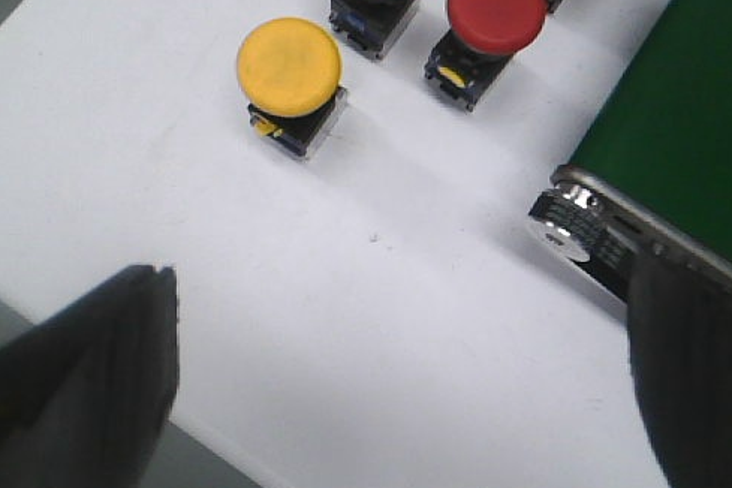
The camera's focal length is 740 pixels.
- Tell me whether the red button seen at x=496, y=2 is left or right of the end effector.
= right
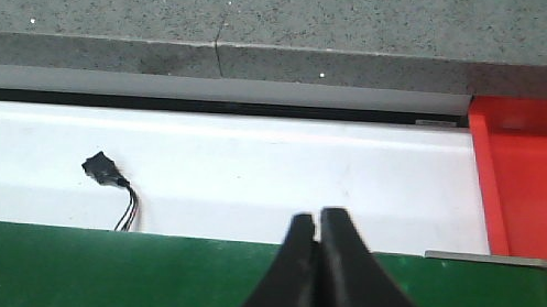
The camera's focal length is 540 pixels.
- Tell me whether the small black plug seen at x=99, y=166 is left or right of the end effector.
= left
